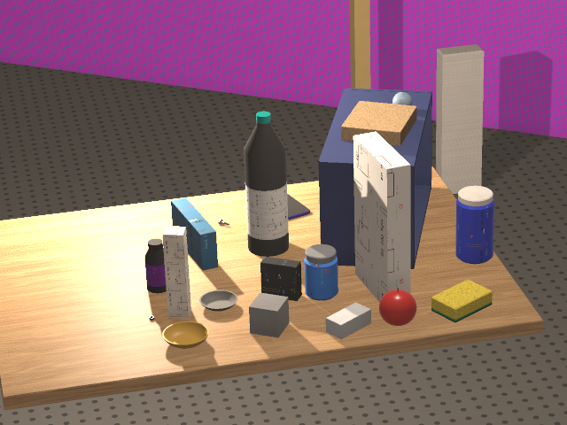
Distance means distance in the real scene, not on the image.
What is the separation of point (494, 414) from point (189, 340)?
1439mm

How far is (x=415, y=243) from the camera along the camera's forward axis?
3.773 m

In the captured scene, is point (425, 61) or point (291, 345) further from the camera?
point (425, 61)

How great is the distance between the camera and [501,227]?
561.7 centimetres

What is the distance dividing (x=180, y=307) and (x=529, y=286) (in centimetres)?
197.8

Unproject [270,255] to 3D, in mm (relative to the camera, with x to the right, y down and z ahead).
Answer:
(-27, 91, 3760)

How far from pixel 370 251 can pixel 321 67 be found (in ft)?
9.781

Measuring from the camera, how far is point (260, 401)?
4746 millimetres

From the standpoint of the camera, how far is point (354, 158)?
3.553 meters

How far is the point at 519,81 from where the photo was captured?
243.65 inches

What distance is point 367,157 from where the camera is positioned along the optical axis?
348.3 cm

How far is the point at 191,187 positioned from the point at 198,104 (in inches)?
28.26

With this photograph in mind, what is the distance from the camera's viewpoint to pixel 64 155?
20.402 feet

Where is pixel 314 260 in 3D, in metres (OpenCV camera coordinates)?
(0.061, 0.097, 3.542)

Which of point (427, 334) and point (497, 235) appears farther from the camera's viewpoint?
point (497, 235)

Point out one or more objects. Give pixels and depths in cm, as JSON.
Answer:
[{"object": "bottle", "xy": [266, 189], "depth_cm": 369.1}]

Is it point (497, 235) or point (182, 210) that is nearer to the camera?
point (182, 210)

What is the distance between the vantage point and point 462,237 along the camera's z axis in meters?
3.682
